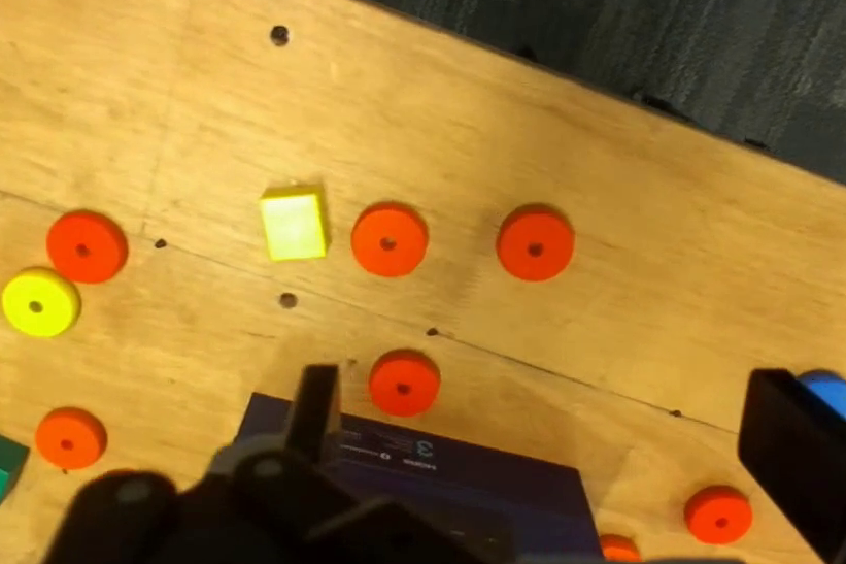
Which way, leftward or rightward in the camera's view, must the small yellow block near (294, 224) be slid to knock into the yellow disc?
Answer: Leftward
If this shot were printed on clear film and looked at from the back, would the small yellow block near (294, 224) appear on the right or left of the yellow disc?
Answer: Left
